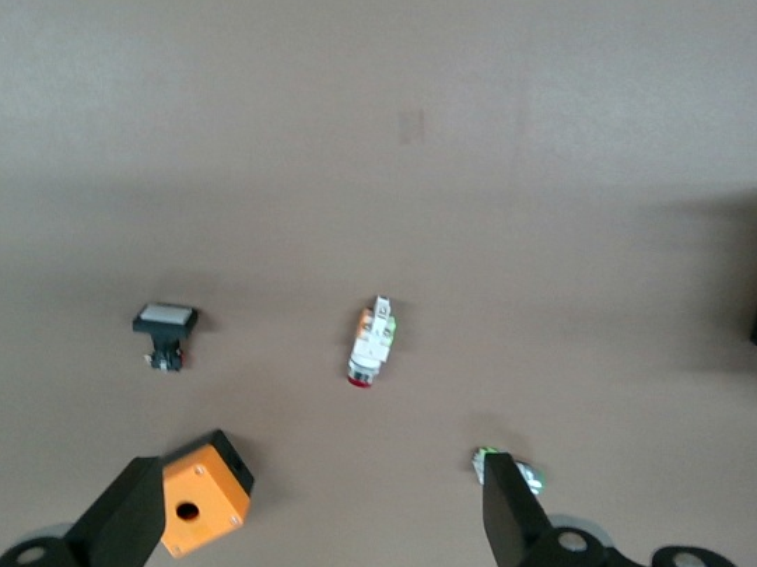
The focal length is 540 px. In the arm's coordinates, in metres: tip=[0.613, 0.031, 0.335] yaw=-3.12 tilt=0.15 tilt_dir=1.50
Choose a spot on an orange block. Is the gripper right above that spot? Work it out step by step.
Orange block: at (209, 480)
Spot straight below the gripper: (354, 244)
Error right in the image ~ -0.133 m
Error up in the image ~ -0.201 m
Image right, in the arm's axes = (cos(yaw), sin(yaw)) = (cos(-3.12), sin(-3.12)) = (-1.000, -0.022)
Image up, in the arm's axes = (-sin(yaw), cos(yaw)) = (0.022, -1.000)
Move = error right * image right + error up * image up = -0.133 * (-1.000, -0.022) + (-0.201) * (0.022, -1.000) = (0.129, 0.204) m
New position = tip + move = (0.613, 0.031) + (0.129, 0.204) = (0.742, 0.235) m
Distance to move = sqrt(0.129**2 + 0.204**2) = 0.241 m
Lined up (within 0.02 m)? 0.241 >= 0.02, so no
